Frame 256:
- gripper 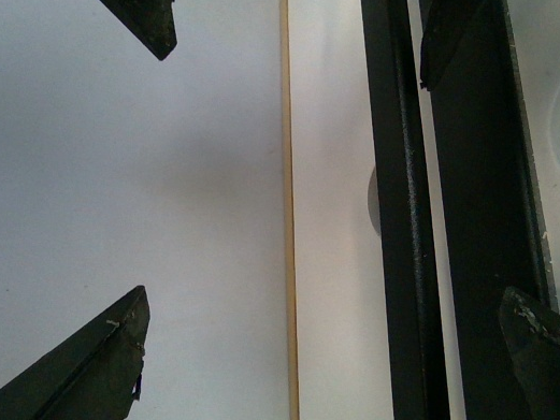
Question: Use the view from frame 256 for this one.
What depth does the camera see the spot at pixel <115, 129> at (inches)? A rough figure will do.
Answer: 9 inches

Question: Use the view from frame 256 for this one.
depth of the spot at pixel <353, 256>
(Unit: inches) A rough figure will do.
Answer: 7 inches

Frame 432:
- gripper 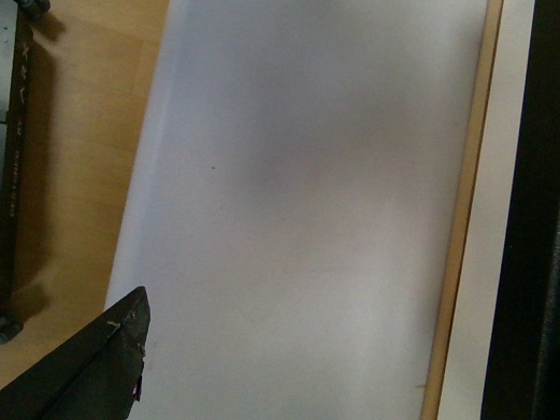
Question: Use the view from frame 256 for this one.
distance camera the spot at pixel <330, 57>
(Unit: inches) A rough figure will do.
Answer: 9 inches

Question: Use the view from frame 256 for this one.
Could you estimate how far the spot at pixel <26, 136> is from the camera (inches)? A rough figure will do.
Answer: 9 inches

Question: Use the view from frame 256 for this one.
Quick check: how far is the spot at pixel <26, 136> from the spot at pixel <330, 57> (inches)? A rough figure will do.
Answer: 6 inches

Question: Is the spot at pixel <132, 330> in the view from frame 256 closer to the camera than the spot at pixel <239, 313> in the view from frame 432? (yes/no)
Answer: yes

